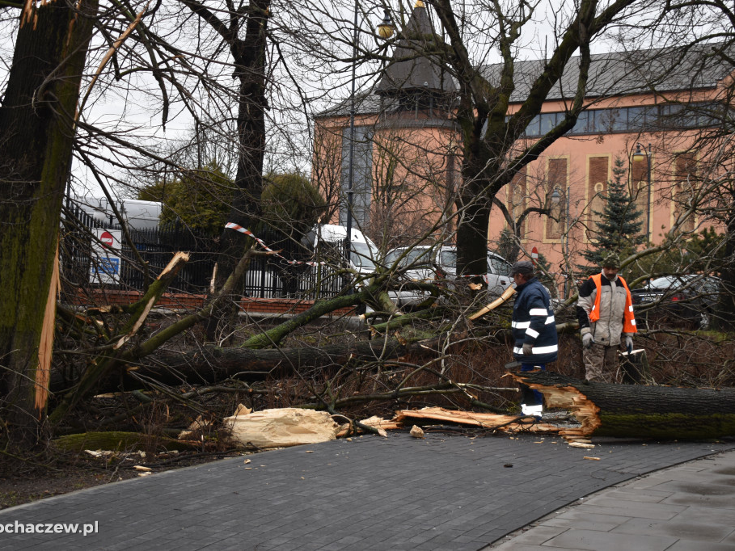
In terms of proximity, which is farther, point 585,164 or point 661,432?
point 585,164

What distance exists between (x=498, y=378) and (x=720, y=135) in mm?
10470

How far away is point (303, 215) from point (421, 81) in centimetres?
459

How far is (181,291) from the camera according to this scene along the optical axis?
905 centimetres

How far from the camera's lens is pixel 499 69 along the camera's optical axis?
18.1 meters

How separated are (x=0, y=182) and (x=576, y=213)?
53.4 m

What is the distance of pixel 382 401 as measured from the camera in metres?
8.81

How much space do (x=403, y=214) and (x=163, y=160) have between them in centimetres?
2502

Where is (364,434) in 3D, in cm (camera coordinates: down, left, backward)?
(157, 3, -813)

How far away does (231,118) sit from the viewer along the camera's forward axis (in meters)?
8.18

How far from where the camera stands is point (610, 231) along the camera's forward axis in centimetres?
3875

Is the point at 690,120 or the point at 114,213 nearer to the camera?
the point at 114,213

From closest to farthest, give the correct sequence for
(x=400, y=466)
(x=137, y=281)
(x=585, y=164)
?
(x=400, y=466) < (x=137, y=281) < (x=585, y=164)

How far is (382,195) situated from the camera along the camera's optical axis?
3121cm

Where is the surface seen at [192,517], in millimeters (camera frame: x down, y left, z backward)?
(1456, 1055, -4940)

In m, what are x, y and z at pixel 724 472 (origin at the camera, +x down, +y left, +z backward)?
(1.55, -2.81, -6.55)

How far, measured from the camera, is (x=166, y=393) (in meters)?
7.57

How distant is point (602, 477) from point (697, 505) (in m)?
0.95

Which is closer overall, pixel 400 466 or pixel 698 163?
pixel 400 466

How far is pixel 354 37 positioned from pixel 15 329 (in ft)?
27.6

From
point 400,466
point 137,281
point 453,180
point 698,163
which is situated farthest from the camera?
point 453,180

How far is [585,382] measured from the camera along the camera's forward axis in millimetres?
7980

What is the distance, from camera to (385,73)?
14.2 m
